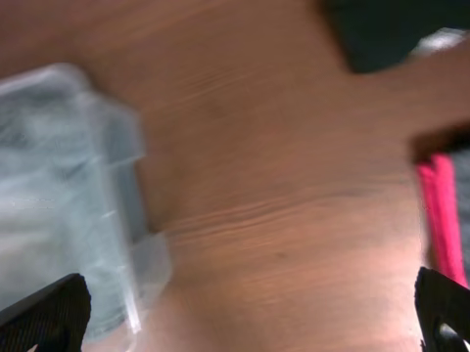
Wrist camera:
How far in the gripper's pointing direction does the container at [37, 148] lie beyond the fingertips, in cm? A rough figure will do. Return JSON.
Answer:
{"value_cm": 20}
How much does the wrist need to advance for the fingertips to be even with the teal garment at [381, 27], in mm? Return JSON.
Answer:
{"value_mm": 301}
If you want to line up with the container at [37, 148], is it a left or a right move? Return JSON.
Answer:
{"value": "left"}
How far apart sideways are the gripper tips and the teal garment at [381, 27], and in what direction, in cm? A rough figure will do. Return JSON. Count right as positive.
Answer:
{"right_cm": 15}
